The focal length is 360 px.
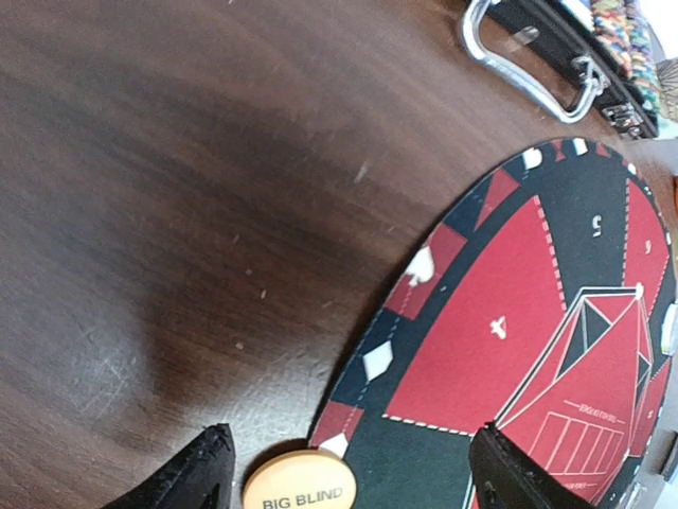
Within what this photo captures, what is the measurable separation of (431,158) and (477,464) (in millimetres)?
119

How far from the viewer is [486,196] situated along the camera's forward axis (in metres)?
0.16

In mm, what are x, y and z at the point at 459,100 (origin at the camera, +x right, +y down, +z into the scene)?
(52, -77, 151)

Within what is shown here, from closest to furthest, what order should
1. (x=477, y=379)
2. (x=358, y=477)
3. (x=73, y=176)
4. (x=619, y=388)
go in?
(x=73, y=176) → (x=358, y=477) → (x=477, y=379) → (x=619, y=388)

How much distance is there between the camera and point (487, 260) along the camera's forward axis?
15.8 centimetres

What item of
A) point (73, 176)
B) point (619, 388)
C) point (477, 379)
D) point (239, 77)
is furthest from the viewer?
point (619, 388)

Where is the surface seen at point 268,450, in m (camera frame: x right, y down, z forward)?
(-0.032, 0.073, 0.125)

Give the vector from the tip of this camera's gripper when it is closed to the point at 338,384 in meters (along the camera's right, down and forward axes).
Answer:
(-0.005, -0.006, 0.039)

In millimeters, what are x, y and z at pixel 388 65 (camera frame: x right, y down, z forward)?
(16, -85, 135)

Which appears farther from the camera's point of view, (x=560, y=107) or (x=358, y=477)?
(x=560, y=107)

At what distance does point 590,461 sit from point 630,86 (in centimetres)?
30.5

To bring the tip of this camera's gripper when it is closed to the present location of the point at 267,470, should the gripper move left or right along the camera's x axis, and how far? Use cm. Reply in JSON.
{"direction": "left", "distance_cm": 3.2}

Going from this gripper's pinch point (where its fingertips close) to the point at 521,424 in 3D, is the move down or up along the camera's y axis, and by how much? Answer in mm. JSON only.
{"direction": "down", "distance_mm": 43}

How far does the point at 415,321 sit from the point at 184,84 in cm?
12.7

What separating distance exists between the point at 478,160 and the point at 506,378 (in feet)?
0.37

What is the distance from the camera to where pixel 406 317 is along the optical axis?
0.465ft

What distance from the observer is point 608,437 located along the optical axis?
245mm

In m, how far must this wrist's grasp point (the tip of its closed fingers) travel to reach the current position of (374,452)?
0.06

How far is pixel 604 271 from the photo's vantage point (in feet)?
0.68

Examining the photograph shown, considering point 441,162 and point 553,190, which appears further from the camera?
point 553,190

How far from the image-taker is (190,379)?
112 millimetres

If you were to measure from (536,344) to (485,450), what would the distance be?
119mm

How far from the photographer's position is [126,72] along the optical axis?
96 millimetres

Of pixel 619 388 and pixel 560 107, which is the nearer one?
pixel 560 107

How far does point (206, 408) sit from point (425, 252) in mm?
105

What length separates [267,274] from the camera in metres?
0.12

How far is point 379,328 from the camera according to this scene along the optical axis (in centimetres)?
13.7
